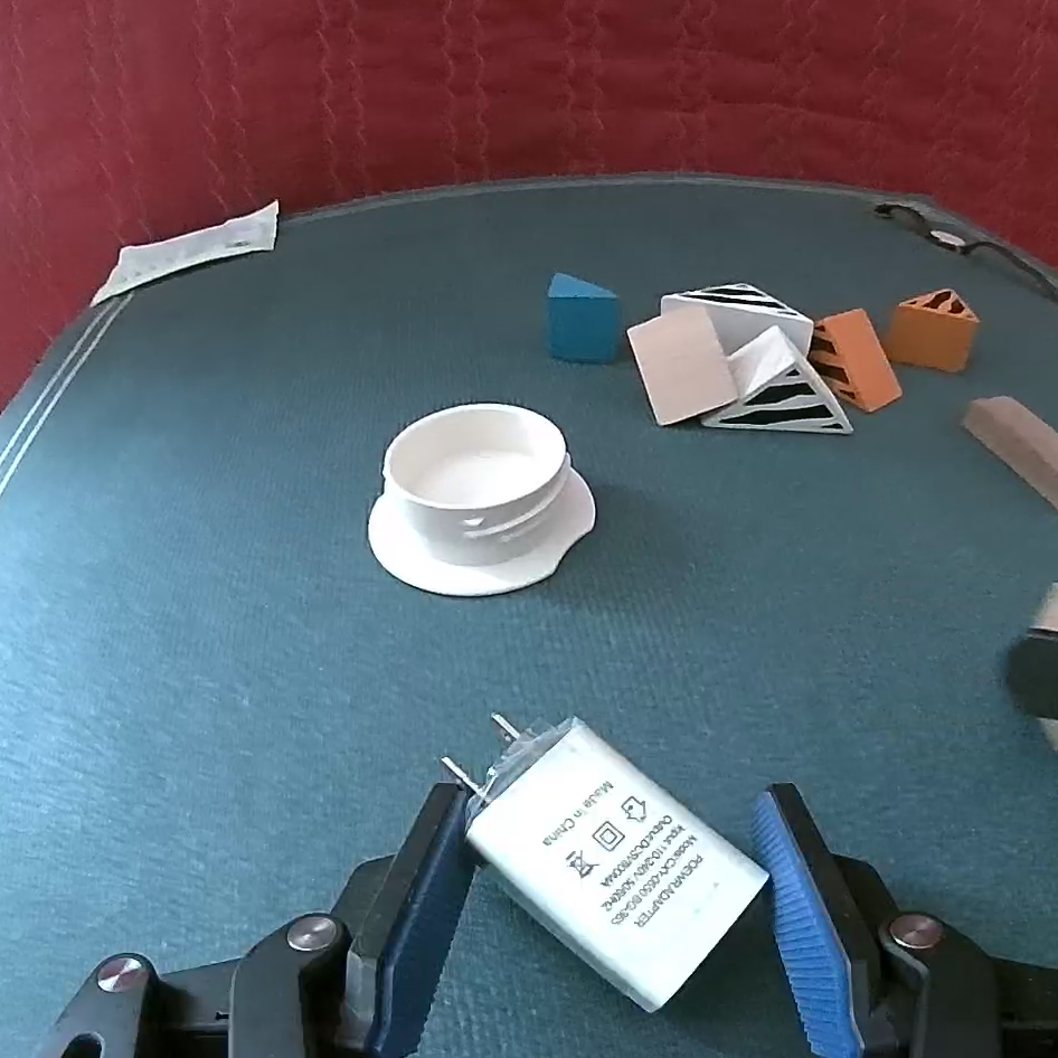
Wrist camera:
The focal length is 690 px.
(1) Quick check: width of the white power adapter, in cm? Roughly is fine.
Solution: 3 cm
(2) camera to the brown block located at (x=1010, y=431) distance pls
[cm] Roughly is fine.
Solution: 23 cm
